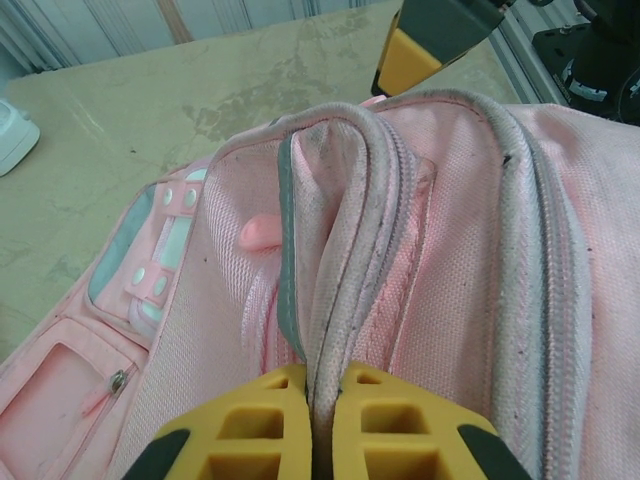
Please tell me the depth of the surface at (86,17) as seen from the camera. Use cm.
61.7
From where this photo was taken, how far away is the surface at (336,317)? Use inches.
3.2
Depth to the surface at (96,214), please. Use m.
0.432
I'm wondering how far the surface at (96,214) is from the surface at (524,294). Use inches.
17.8
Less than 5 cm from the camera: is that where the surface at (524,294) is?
No
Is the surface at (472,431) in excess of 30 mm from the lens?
Yes
